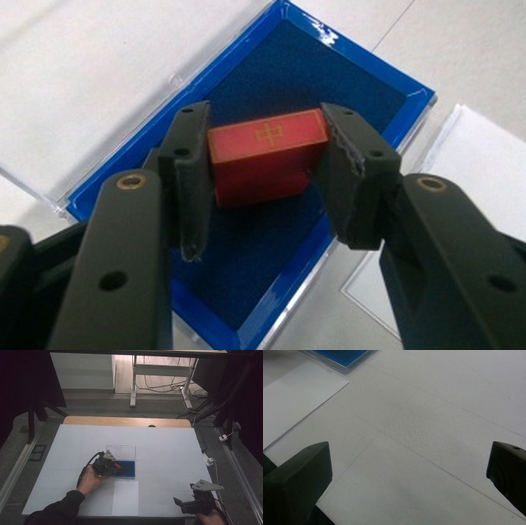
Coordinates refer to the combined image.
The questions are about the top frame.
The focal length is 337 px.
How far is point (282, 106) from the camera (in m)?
0.139
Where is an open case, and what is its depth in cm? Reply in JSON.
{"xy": [346, 87], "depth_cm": 14.4}
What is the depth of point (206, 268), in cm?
11.5
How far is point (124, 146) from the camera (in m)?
0.128
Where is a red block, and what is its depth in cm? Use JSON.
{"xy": [265, 158], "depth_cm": 8.4}
